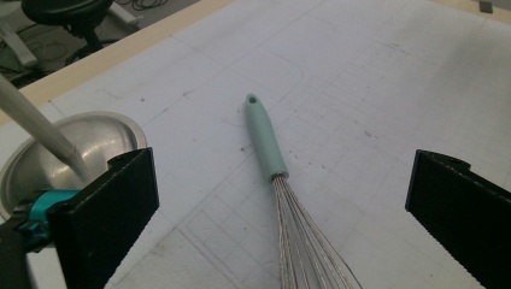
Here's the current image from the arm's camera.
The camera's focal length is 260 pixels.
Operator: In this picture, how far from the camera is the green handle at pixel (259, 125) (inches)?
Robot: The depth is 11.2 in.
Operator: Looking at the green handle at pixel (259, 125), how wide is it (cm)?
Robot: 2.5 cm wide.
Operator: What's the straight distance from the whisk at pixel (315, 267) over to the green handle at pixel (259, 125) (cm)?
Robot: Roughly 14.8 cm in a straight line.
